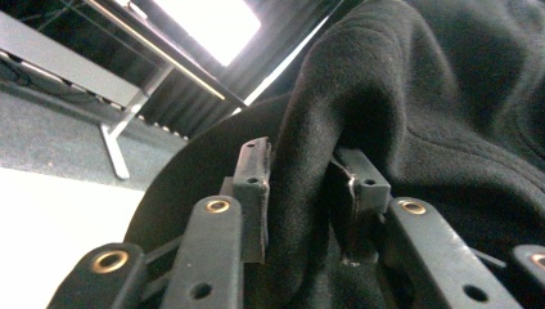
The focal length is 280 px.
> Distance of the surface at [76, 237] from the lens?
1.2 ft
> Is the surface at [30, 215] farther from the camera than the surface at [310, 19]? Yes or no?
No
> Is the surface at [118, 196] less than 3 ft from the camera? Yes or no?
Yes
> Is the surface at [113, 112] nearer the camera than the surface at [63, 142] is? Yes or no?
No
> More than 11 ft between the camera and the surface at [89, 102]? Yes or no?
No
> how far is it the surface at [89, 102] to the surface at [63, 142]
2.0 ft
